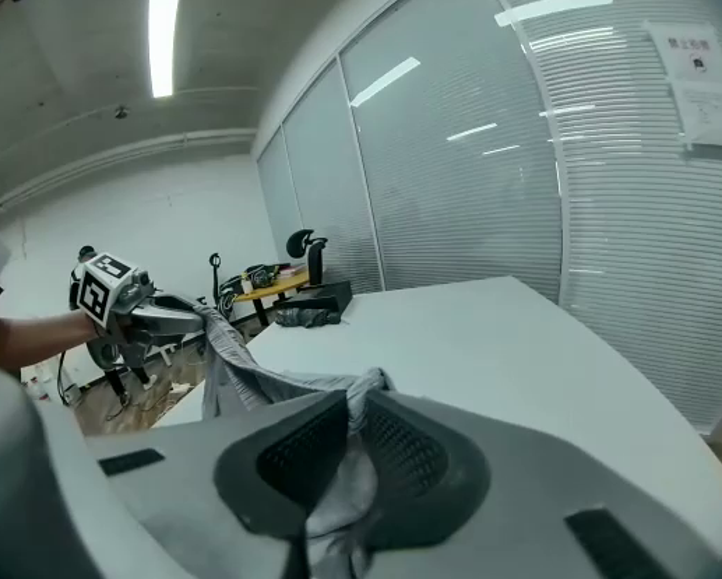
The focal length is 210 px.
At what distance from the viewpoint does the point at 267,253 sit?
3018 mm

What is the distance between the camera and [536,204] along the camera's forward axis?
67.3cm

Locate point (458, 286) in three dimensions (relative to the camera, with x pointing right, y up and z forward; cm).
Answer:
(39.5, 1.2, 80.8)

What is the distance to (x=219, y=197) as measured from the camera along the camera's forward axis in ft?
8.281

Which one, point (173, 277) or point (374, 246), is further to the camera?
point (173, 277)

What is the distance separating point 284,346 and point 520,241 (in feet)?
3.344

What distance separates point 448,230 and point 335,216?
99.0 cm

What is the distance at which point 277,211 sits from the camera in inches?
102.24

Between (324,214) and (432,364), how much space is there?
1.678 m

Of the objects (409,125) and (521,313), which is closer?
(521,313)

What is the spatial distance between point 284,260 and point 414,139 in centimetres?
247.1

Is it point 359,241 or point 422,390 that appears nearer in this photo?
point 422,390

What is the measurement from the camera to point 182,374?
1770mm

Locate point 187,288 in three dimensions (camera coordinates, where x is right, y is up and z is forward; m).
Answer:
(-2.372, -0.005, 2.427)

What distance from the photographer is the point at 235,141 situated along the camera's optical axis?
232.7cm

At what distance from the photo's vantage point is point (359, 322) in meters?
0.695

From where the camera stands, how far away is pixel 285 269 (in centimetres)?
195.1

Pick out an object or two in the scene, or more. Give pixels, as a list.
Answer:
- pants (243, 358)
